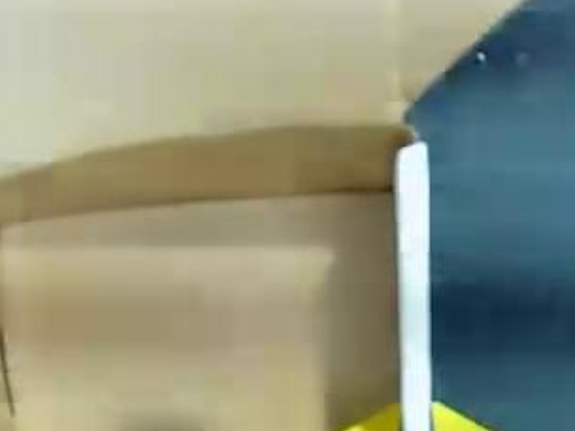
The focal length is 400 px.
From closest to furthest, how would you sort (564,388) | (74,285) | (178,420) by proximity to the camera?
(564,388) < (178,420) < (74,285)

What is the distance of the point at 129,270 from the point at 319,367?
0.245 ft

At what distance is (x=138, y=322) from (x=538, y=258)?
13.2cm

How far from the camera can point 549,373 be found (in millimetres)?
90

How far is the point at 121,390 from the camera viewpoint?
12.9 centimetres

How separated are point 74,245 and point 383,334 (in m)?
0.123

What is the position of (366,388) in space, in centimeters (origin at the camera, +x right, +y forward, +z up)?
(2.1, 10.4, -5.0)

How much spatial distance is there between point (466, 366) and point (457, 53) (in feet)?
0.324

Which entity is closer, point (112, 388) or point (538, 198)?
point (538, 198)

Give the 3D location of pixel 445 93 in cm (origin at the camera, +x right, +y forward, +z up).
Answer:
(4.7, 11.1, 3.9)

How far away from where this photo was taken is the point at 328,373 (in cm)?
10.8

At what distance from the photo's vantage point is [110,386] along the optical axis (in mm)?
131

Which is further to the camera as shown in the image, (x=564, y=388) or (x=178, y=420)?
(x=178, y=420)

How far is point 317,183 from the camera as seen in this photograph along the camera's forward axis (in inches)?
4.37

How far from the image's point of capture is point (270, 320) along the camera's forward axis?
0.115 meters

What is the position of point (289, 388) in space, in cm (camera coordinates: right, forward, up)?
(-0.2, 11.1, -5.1)

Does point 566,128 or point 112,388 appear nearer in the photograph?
point 566,128

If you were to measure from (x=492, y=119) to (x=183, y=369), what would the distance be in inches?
5.00

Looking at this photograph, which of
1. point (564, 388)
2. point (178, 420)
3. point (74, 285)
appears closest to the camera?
point (564, 388)

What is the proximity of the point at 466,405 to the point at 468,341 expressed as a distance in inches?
0.78

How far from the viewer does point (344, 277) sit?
11.0 centimetres

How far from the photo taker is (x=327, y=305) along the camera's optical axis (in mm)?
111

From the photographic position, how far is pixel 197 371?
0.120m
